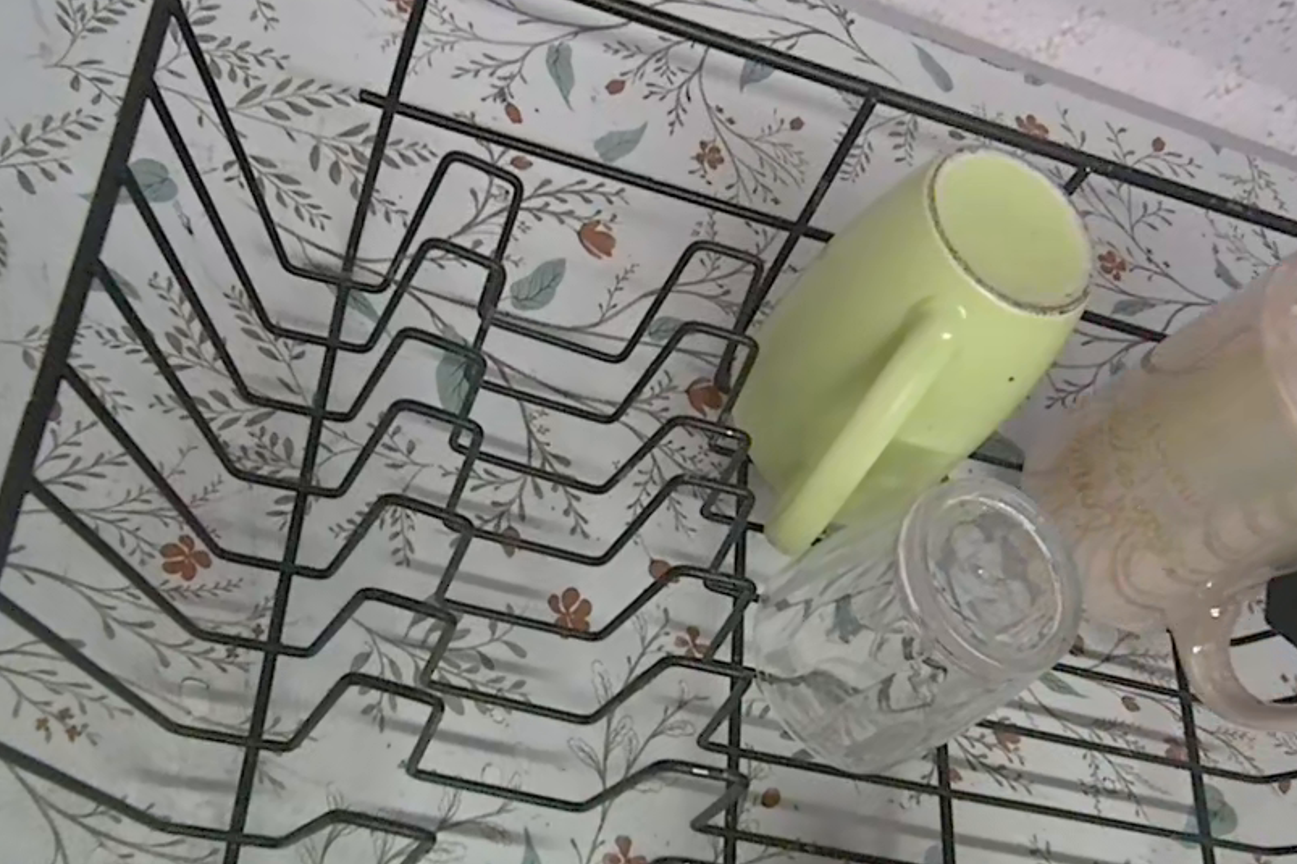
What gripper opening do I need for the yellow-green mug seen at (924, 325)?
(a) 148 millimetres (b) 73 millimetres
=> (b) 73 millimetres
What is the depth value of the dish rack seen at (375, 863)?
(a) 662 millimetres (b) 321 millimetres (c) 156 millimetres
=> (b) 321 millimetres
If I drew a straight line from the dish rack seen at (375, 863) to the yellow-green mug seen at (924, 325), how long would it be?
(a) 215 millimetres (b) 50 millimetres (c) 103 millimetres
=> (a) 215 millimetres
